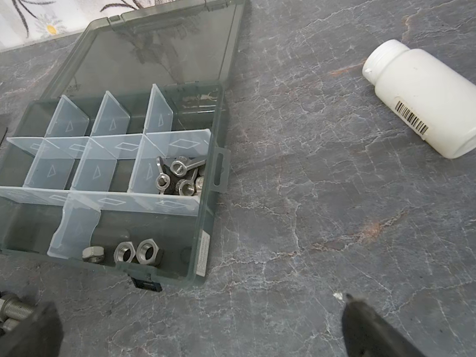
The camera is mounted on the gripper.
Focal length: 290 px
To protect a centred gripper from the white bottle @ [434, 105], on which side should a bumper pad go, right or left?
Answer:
Right.
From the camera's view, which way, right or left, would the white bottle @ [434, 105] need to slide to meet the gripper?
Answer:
Left.
